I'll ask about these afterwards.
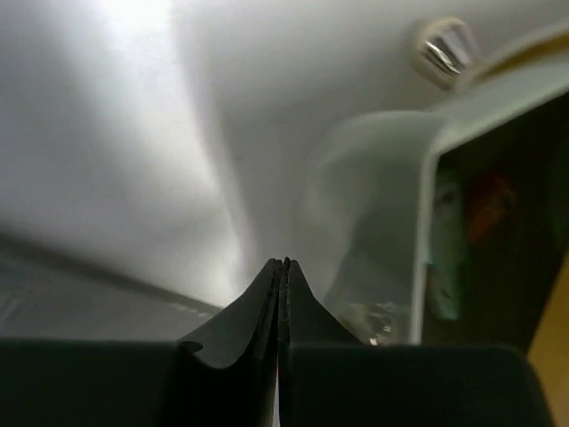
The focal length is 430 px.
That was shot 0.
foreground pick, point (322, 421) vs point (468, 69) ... point (322, 421)
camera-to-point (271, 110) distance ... 16.6 cm
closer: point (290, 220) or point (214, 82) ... point (214, 82)
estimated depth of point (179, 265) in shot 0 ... 18.5 cm
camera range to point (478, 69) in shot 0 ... 14.5 cm
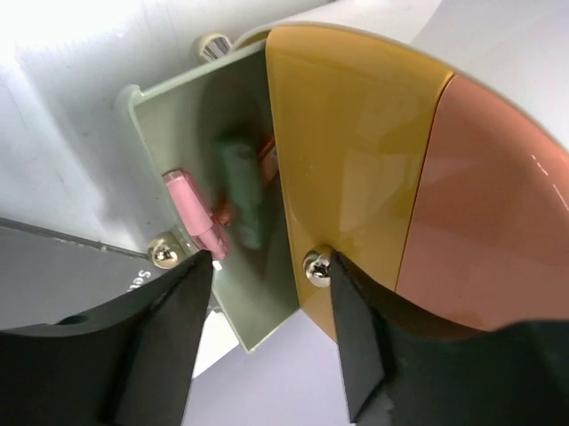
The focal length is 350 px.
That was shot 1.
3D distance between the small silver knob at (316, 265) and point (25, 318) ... 19.9 cm
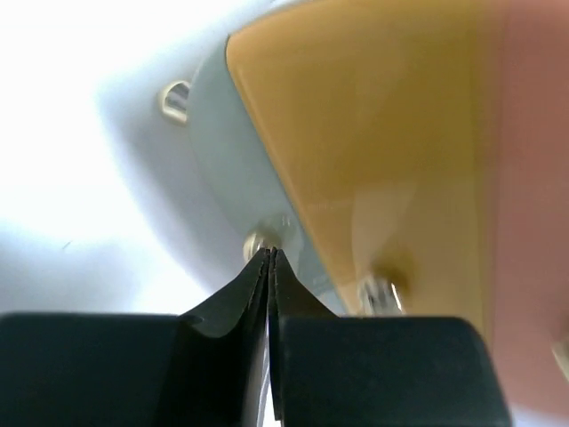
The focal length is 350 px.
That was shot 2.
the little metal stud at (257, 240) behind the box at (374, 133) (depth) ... 9.9 cm
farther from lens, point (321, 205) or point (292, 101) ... point (321, 205)
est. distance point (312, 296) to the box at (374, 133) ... 5.2 cm
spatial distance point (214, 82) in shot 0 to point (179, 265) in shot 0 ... 7.9 cm
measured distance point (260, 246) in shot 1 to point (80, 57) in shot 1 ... 18.1 cm
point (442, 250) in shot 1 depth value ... 12.8 cm
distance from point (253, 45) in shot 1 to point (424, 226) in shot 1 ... 10.2 cm
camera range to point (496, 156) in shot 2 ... 9.2 cm
